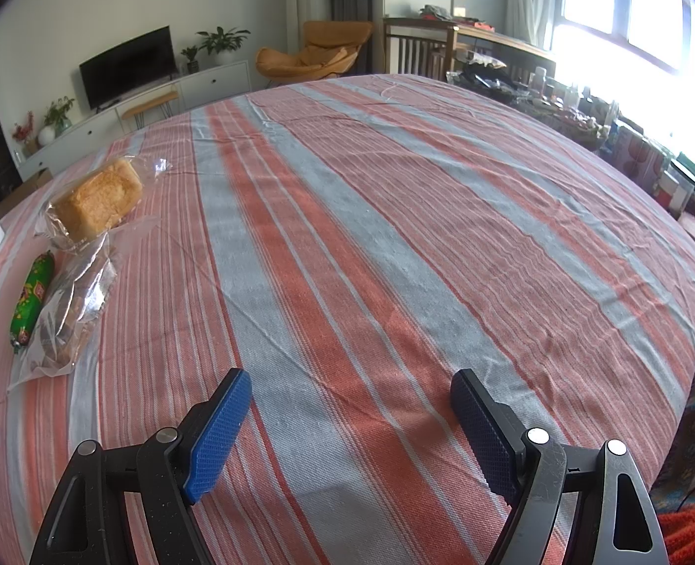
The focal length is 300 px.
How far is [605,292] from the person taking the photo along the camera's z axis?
151 mm

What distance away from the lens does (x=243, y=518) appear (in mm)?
83

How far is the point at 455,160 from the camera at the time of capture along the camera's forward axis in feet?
0.853

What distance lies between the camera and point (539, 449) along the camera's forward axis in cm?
5.9

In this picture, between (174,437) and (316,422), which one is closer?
(174,437)

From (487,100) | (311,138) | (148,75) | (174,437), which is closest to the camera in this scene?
(174,437)

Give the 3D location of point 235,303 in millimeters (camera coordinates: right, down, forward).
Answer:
(-58, 11, 151)

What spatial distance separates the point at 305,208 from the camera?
0.677ft

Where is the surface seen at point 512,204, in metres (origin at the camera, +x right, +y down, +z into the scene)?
(0.131, -0.063, 0.213)

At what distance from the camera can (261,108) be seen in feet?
1.306

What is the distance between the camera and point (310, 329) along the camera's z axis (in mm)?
141

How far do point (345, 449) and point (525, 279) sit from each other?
0.137 metres

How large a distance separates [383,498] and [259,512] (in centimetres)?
4.6

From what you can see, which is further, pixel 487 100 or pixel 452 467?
pixel 487 100

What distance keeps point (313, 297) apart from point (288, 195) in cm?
10.1

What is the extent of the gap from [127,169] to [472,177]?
0.970 feet

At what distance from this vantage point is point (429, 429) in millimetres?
107

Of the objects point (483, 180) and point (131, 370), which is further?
point (483, 180)

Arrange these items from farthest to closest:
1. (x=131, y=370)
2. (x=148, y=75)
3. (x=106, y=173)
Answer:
(x=148, y=75)
(x=106, y=173)
(x=131, y=370)

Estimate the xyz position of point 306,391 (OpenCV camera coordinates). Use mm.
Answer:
(-17, 45, 120)

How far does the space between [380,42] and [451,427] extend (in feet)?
8.538

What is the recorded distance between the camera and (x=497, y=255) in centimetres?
17.3

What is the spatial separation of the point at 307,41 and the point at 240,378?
2682 mm
